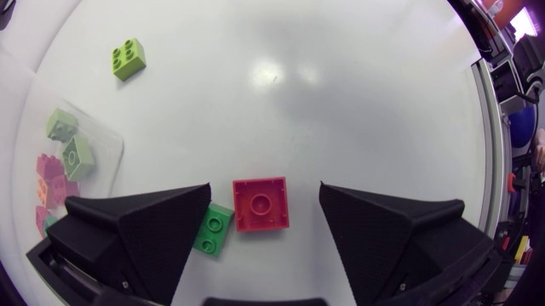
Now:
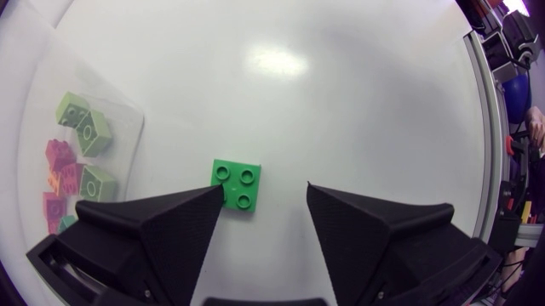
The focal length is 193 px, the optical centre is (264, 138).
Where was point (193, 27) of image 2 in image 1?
[178, 51]
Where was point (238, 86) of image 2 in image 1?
[217, 123]
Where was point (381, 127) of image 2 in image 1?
[375, 175]
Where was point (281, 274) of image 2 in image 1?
out of view
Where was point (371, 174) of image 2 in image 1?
hidden
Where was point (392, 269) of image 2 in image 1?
on the gripper
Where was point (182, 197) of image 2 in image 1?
on the gripper
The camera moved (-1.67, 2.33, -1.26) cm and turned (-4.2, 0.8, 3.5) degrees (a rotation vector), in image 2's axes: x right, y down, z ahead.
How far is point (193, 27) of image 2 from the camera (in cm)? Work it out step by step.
In image 1: (178, 51)
Lens distortion: too large to triangulate
Estimated depth ≈ 16.0 cm
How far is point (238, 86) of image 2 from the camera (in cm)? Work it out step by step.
In image 1: (217, 123)
Lens distortion: small
With the camera's turn undone = (217, 123) rotated by (4.2, -0.8, -3.5) degrees = (212, 112)
Disparity in x = 212 - 238 = -26 px
Pixels from centre = 212 - 264 = -52 px
Depth = (focal length × move right - pixels from centre × move ahead) / disparity = (193 × (-1.67) - (-52) × (-1.26)) / (-26) = (-322.31 - 65.52) / (-26) = -387.83 / (-26) = 14.9 cm
